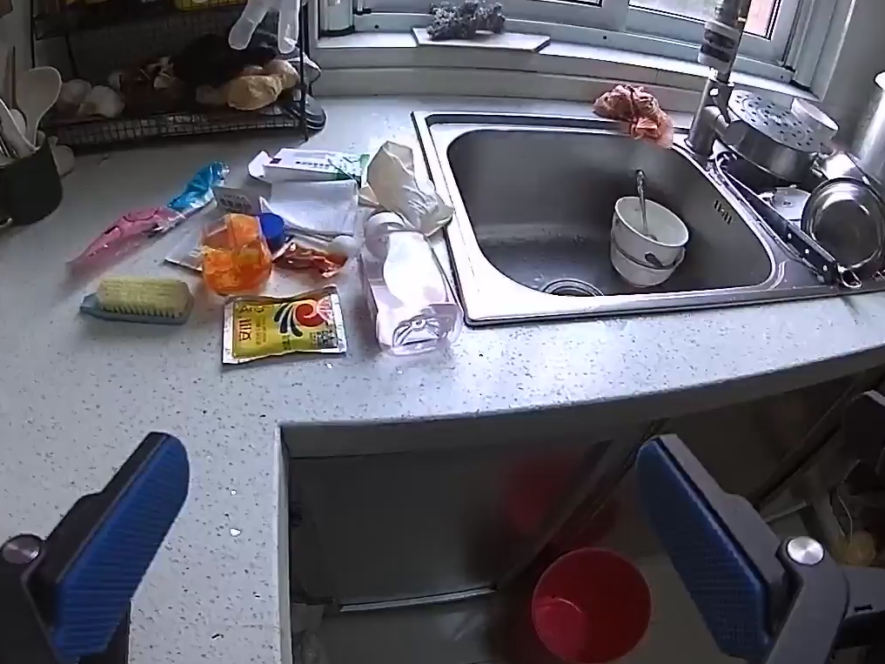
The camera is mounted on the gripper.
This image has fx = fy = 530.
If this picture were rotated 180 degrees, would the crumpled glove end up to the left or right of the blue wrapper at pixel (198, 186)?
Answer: left
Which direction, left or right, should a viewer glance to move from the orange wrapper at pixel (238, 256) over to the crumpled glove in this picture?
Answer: right
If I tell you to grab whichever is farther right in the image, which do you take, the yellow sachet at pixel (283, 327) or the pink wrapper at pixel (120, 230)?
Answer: the yellow sachet
